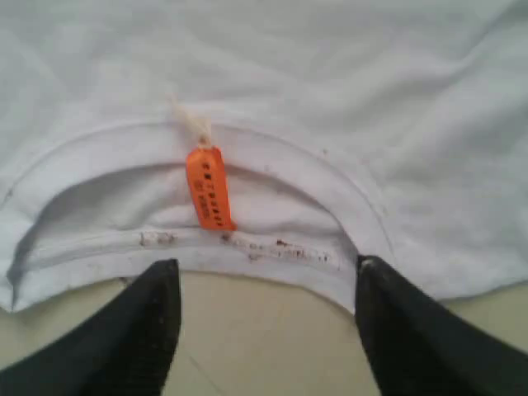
I'm trying to aim at the orange neck tag at (211, 189) — tell me the sideways and up/down shift.
2.4 cm left; 0.6 cm up
Along the approach axis only, how far from the fingertips to the orange neck tag at (211, 189)?
6.3 cm
From the tips of the fingers, how far is it to the collar at (247, 247)?
8.5 cm
